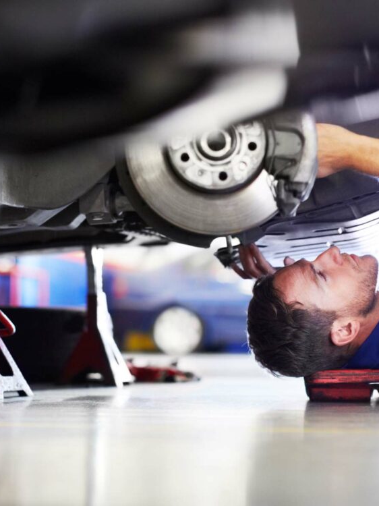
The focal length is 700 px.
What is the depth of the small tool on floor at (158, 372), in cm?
258.4
